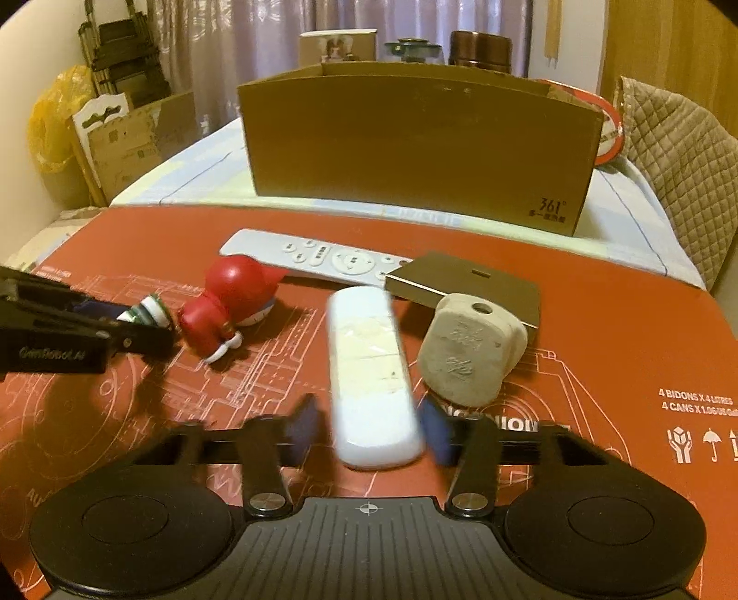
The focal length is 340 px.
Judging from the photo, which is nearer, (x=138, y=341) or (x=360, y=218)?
(x=138, y=341)

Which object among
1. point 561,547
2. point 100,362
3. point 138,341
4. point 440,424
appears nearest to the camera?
point 561,547

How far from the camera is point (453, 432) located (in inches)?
3.69

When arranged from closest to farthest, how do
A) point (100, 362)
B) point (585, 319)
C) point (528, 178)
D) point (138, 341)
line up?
point (100, 362) → point (138, 341) → point (585, 319) → point (528, 178)

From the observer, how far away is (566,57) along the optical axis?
578 millimetres

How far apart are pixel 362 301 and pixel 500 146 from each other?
17.9 cm

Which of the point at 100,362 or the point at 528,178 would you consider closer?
the point at 100,362

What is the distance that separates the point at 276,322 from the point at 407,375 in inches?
3.67

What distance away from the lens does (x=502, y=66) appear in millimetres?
416

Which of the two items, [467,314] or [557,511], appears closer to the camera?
[557,511]

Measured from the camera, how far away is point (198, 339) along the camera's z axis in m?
0.17

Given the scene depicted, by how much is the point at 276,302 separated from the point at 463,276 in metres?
0.12

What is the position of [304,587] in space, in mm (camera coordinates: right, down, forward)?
(-9, 38, 37)

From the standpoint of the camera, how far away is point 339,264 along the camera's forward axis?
9.14 inches

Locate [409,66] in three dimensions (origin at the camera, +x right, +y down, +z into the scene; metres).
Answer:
(0.054, -0.339, 0.369)

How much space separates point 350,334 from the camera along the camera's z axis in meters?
0.18

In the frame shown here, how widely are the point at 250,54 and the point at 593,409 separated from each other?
1.78 meters

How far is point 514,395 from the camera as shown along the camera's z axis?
170mm

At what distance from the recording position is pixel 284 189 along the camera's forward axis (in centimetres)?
33.1

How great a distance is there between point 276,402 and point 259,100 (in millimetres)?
269

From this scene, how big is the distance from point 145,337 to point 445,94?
0.27 meters

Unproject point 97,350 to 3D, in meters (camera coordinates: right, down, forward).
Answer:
(-0.123, 0.014, 0.120)

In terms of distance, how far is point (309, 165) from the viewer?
0.30m
